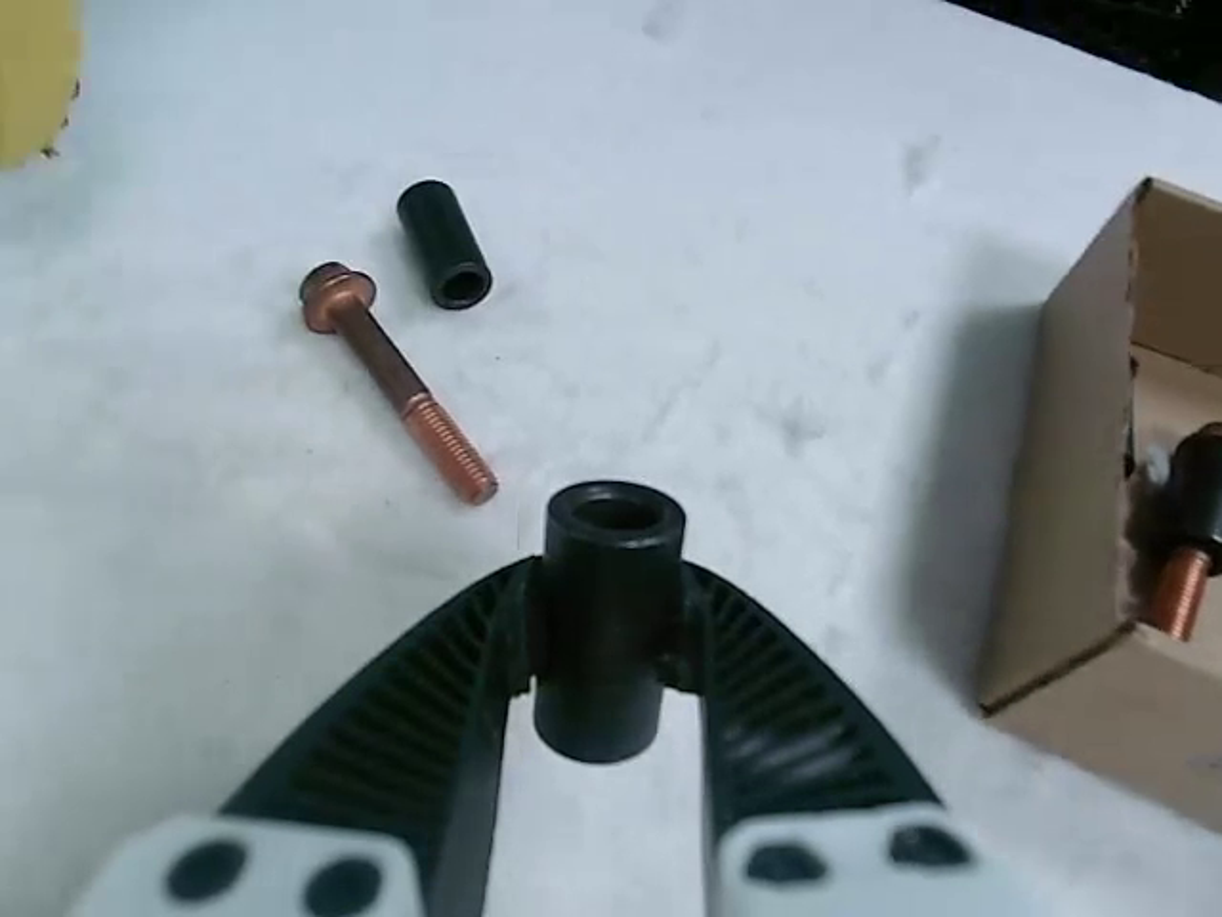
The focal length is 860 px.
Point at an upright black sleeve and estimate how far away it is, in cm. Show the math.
Pixel: (608, 616)
Edge pixels: (600, 483), (623, 759)
Size in the image = √((623 − 600)² + (759 − 483)²) = 277 px
Actual size ≈ 4.1 cm
Depth = focal length × actual size ÷ size in the image = 860 × 4.1 ÷ 277 = 12.7 cm
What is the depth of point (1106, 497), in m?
0.183
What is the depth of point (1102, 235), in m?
0.244
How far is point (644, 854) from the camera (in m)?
0.168
